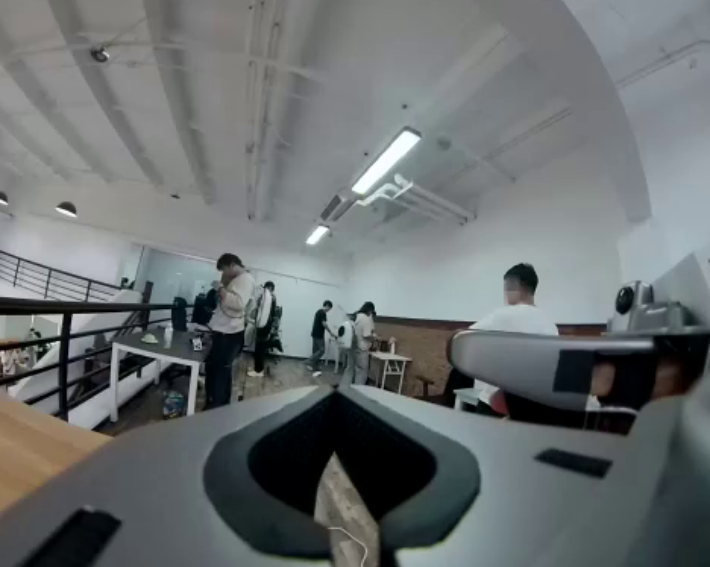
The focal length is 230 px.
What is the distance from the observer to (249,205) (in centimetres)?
459.3

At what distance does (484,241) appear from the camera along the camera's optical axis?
270.4cm

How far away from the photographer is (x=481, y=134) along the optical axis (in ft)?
6.58

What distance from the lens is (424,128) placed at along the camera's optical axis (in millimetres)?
2139

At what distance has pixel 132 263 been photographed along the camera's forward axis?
3.95 meters

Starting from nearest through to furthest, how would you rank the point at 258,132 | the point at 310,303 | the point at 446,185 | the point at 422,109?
1. the point at 422,109
2. the point at 258,132
3. the point at 446,185
4. the point at 310,303

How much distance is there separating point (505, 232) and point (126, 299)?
21.235 feet

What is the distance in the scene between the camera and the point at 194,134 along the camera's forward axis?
265.3 centimetres

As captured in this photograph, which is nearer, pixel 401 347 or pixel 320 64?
pixel 320 64

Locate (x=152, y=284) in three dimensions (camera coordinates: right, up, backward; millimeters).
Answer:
(-4855, -63, -4285)

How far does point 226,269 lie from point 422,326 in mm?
2979

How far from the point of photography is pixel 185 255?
4691mm

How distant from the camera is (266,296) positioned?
2.35 meters

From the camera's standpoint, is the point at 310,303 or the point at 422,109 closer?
the point at 422,109

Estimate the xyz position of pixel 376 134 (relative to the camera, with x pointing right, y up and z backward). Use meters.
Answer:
(0.289, 1.770, -2.401)

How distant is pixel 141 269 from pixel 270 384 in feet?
14.66

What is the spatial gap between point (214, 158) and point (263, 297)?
297.4cm

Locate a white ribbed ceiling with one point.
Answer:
[199, 75]
